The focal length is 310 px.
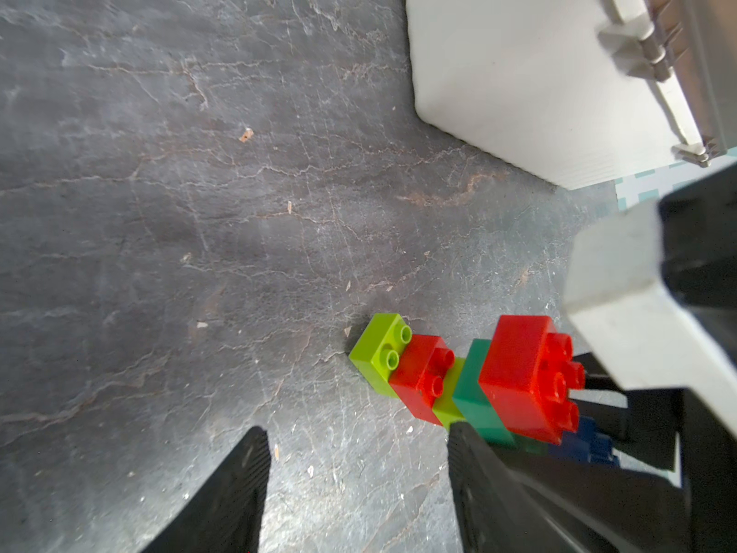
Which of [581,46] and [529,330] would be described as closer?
[529,330]

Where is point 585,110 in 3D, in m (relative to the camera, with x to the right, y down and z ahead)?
(0.158, -0.114, 0.231)

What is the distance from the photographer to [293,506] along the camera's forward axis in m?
0.147

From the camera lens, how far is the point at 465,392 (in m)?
0.134

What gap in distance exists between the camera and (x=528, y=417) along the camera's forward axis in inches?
4.52

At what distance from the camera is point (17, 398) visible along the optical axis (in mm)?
94

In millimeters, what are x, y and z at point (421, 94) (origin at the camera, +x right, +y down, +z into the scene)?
(39, -127, 230)

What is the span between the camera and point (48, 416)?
0.098 m

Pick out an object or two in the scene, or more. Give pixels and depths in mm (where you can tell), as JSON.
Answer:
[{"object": "dark green bar", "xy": [473, 383]}, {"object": "large red brick", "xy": [524, 373], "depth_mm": 111}, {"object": "half-hidden blue brick", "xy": [586, 443]}]

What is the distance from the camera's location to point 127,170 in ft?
0.392

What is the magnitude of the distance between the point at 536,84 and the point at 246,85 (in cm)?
17.9

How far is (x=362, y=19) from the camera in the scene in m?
0.219

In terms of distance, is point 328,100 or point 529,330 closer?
point 529,330

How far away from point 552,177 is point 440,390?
320 mm

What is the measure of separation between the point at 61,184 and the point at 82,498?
10.3 centimetres

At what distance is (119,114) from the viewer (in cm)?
12.0

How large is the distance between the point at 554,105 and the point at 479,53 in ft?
0.239

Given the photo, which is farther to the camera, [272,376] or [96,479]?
[272,376]
